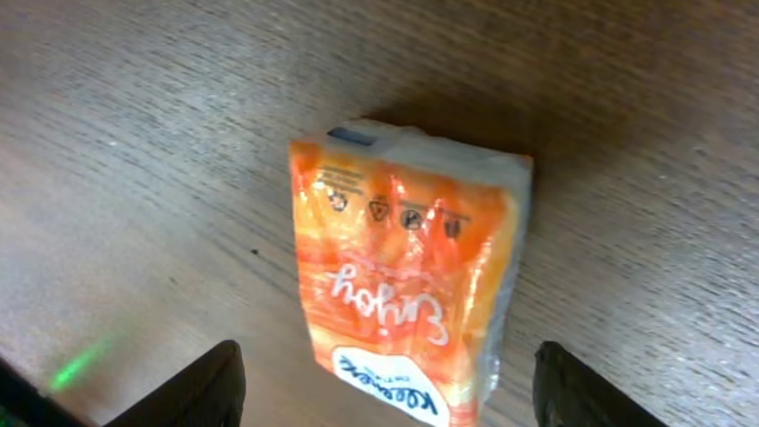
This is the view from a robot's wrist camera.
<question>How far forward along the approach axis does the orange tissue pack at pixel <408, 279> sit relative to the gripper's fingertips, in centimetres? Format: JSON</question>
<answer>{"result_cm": 0.7}</answer>
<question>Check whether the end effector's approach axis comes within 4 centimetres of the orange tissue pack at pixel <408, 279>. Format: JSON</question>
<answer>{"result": true}</answer>
